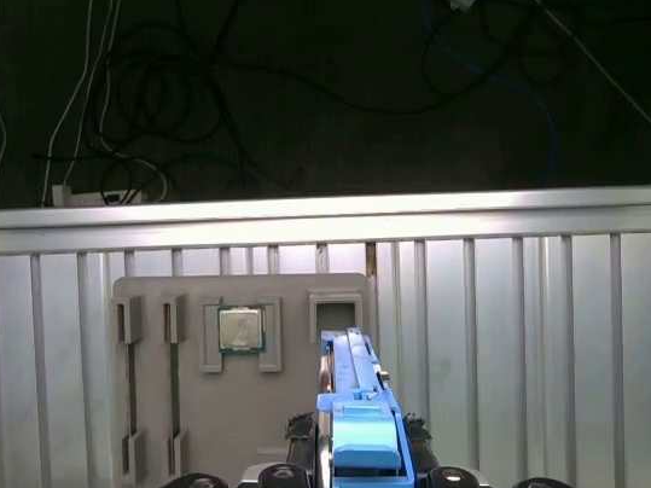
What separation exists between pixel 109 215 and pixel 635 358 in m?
0.447

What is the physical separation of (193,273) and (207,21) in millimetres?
1039

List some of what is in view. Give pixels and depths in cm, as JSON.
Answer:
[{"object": "disk", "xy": [350, 370], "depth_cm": 18.0}, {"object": "grey moulded tray", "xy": [242, 417], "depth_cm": 38.0}, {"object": "ribbed aluminium bench", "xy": [557, 356], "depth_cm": 39.0}]

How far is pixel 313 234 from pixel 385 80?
3.073ft

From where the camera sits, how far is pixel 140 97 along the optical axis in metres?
1.224

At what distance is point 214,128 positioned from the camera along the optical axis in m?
1.220

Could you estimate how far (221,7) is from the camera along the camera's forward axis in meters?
1.216

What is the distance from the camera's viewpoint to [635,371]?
15.38 inches

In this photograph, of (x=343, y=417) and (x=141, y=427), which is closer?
(x=343, y=417)

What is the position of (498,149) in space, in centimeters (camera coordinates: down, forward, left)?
(-24.0, 122.3, -43.8)

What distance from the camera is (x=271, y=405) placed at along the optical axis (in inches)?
14.91

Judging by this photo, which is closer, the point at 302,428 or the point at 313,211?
the point at 302,428

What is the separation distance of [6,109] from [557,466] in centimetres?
143.6

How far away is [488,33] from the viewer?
1.219 metres

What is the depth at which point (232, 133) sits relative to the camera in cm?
121.9

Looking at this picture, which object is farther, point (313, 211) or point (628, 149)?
point (628, 149)

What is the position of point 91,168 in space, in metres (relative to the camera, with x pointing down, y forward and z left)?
(-0.196, 1.225, 0.609)

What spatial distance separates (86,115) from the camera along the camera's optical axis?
4.028ft
